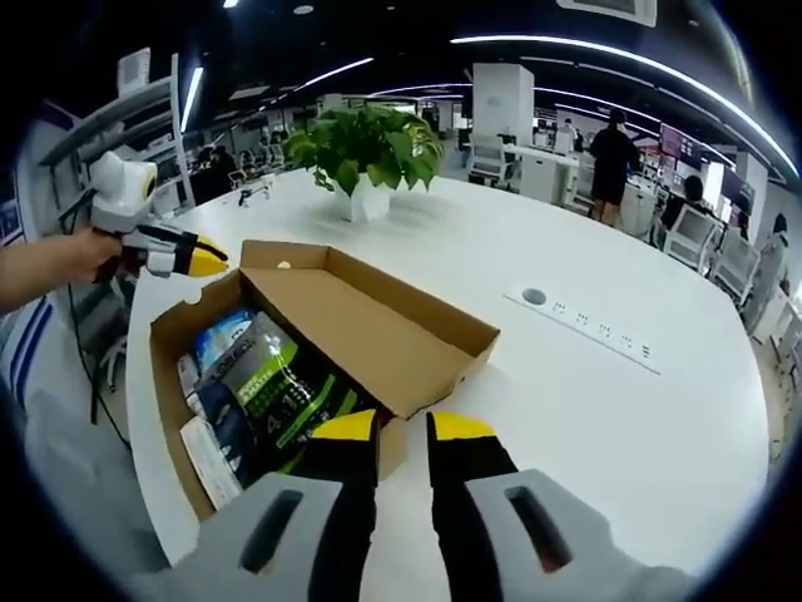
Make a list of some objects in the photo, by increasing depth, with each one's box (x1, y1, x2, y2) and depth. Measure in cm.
- brown cardboard box: [150, 241, 499, 519]; 25.4 cm
- blue plastic package: [193, 309, 253, 375]; 26.9 cm
- green potted plant: [287, 105, 444, 222]; 50.4 cm
- white office chair: [576, 153, 595, 199]; 198.9 cm
- white office chair: [469, 135, 514, 186]; 278.2 cm
- white office chair: [239, 150, 254, 171]; 455.7 cm
- white office chair: [269, 144, 286, 168]; 478.2 cm

